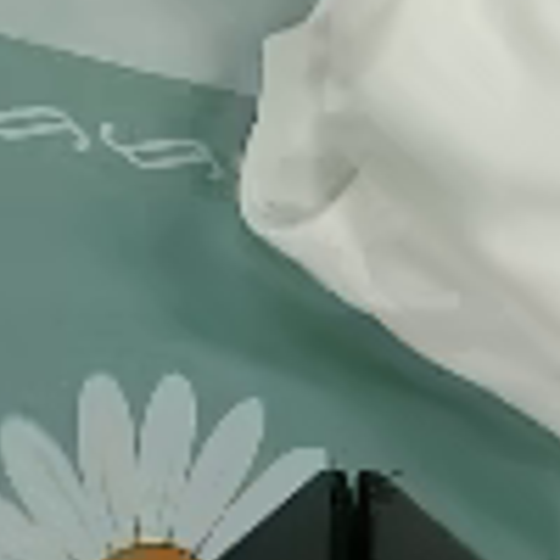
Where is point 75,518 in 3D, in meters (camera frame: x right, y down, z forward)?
(-0.048, 0.056, 0.319)

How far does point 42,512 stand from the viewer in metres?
0.32

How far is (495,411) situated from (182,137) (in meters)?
0.11

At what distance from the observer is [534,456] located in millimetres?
372

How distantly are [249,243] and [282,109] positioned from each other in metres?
0.03

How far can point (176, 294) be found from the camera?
33.0cm

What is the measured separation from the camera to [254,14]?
0.34 m

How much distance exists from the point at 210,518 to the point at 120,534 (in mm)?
23

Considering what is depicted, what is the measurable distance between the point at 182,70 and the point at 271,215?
4.2 cm

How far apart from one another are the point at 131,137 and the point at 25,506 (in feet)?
0.30

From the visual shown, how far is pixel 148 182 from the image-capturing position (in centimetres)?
32.8

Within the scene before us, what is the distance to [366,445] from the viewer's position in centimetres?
35.1

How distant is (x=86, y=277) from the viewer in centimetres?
32.1

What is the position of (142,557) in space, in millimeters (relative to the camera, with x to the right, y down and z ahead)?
(-33, 67, 325)

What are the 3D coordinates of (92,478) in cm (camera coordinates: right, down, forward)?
(-4.4, 4.7, 32.1)

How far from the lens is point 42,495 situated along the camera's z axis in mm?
316

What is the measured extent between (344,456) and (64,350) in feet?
0.26

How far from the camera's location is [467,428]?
14.31 inches
